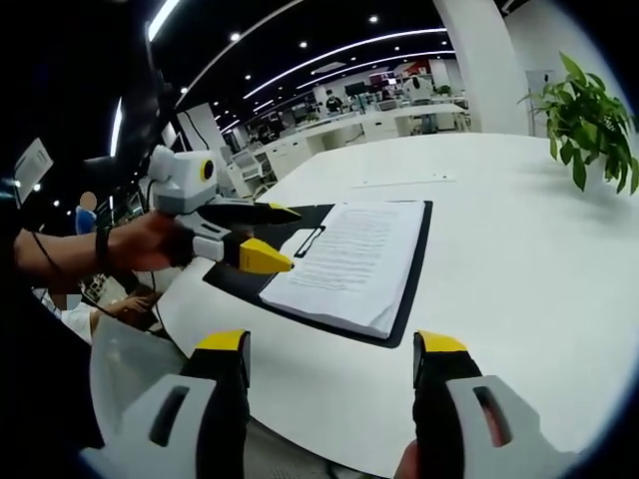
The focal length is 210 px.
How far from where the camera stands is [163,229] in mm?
184

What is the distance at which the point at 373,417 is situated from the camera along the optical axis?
0.15 metres

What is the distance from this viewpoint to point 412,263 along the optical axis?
0.29m

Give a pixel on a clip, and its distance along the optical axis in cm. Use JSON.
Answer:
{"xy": [310, 241], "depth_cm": 42.2}

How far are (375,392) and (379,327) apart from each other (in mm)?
76

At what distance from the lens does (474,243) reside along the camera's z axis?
276 mm

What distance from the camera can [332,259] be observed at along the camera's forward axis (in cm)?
35.1

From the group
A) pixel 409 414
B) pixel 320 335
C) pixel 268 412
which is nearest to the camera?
pixel 409 414

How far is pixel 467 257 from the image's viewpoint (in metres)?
0.26

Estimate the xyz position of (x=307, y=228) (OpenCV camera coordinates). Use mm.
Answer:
(-48, -38, 488)

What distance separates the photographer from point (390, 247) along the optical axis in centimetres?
32.5

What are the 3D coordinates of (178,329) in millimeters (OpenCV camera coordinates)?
(-320, 183, 342)

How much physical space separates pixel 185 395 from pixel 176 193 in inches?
7.95

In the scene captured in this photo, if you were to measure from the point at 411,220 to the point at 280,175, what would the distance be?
2.87 metres

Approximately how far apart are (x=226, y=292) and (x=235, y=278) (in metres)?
0.04

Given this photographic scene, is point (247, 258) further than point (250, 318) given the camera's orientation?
No

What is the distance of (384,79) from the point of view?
12.101ft

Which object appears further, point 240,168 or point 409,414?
point 240,168
